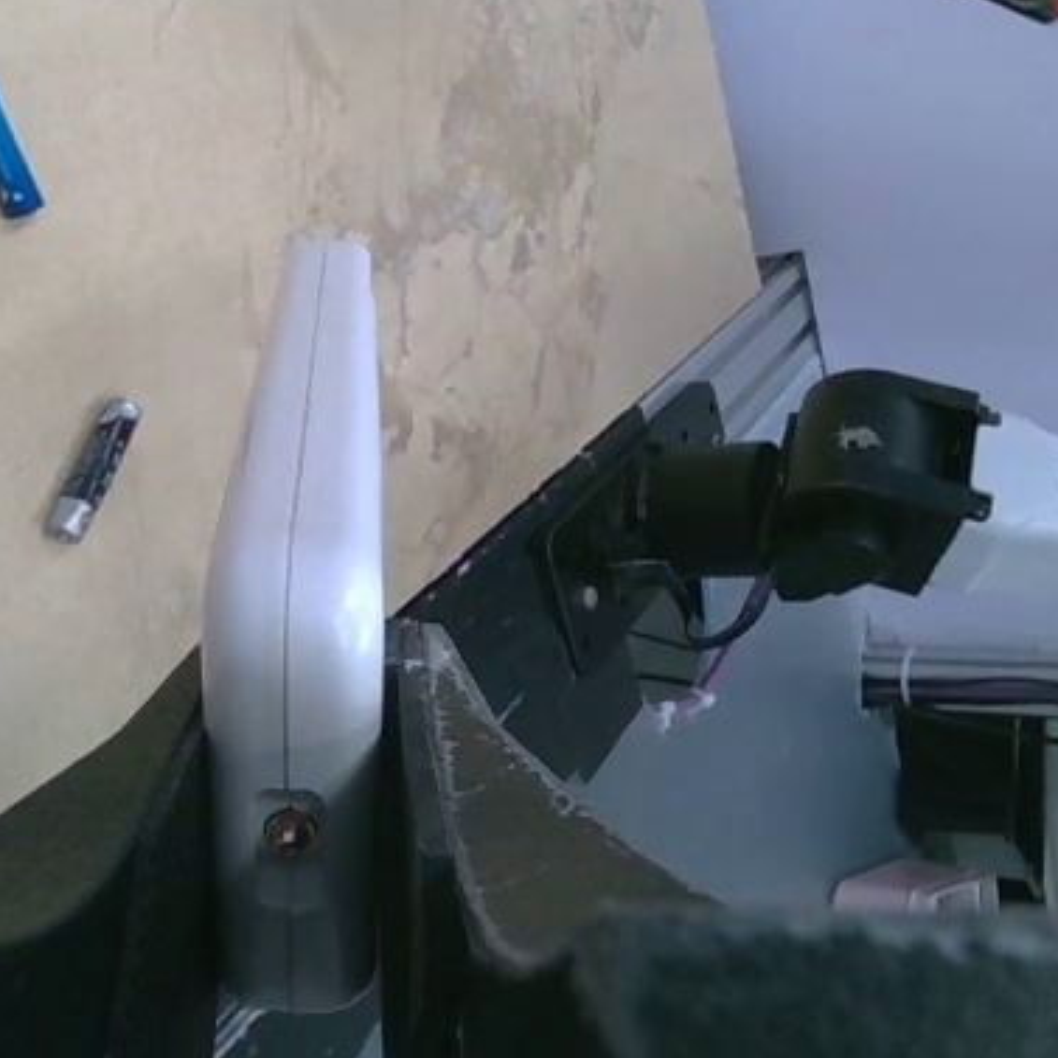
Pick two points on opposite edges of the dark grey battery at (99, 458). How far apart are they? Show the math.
Actual size ≈ 4.3 cm
Edge pixels: (59, 539), (128, 401)
Size in the image = √((128 - 59)² + (539 - 401)²) = 154 px
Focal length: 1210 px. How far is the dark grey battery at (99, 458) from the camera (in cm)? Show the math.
Depth = focal length × actual size / size in the image = 1210 × 4.3 / 154 = 33.8 cm
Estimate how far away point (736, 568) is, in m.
0.524
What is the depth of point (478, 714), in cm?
11.1
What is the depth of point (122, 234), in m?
0.346
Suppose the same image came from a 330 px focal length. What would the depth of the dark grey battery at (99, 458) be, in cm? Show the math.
Depth = focal length × actual size / size in the image = 330 × 4.3 / 154 = 9.2 cm
